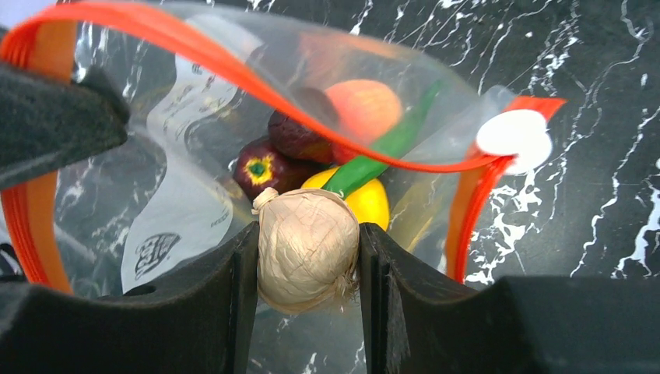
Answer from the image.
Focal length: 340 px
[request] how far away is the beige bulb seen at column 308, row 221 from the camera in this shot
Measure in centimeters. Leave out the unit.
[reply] 12.5
